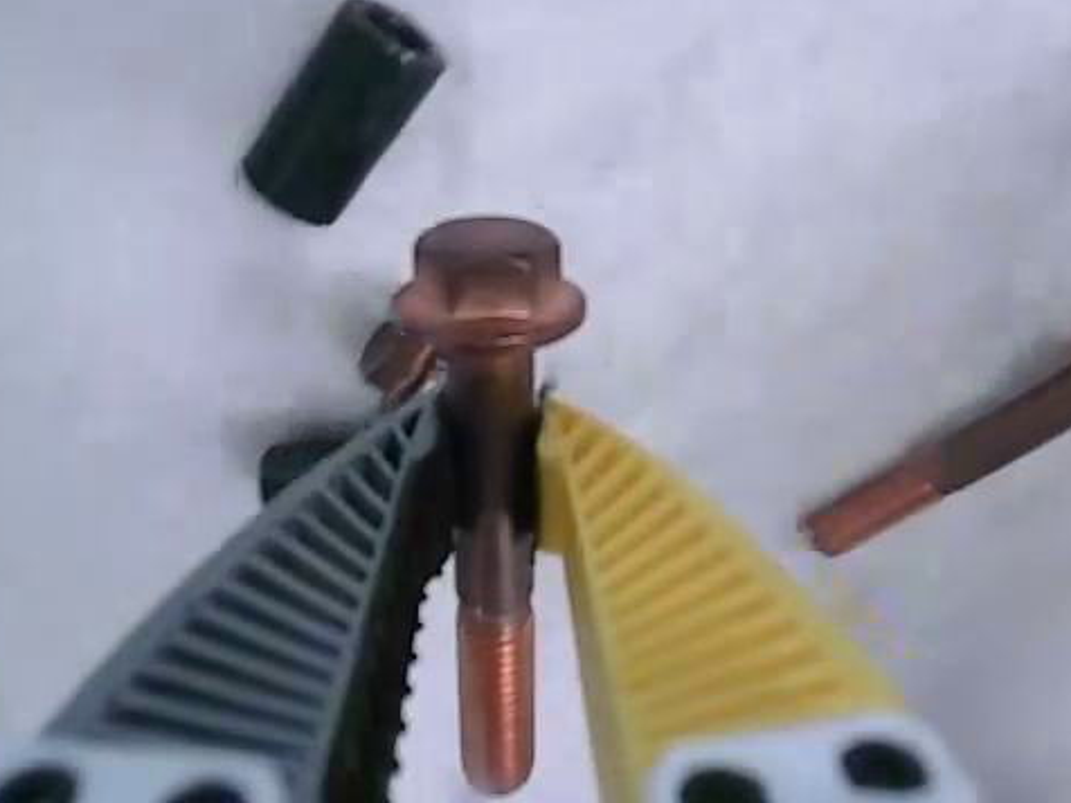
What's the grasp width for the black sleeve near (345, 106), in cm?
1.8 centimeters.

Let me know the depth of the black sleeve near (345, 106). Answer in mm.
154 millimeters.

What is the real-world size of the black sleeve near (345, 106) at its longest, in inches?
1.4 inches.

